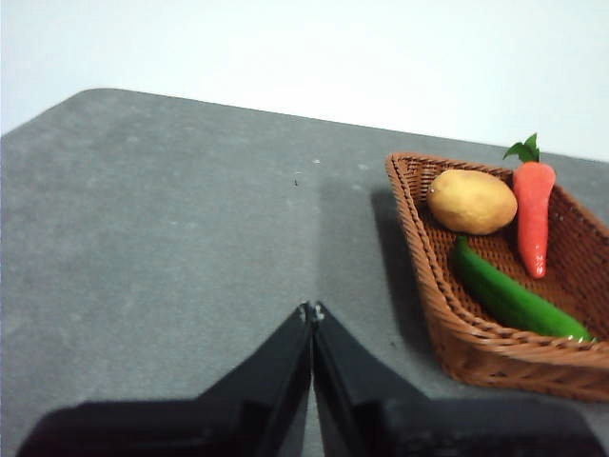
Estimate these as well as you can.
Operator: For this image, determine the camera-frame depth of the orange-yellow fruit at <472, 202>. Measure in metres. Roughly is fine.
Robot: About 0.40 metres.
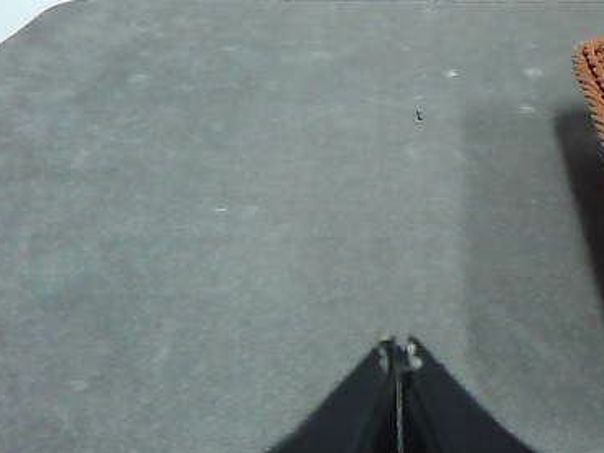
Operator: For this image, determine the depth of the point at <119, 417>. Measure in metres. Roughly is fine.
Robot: About 0.29 metres.
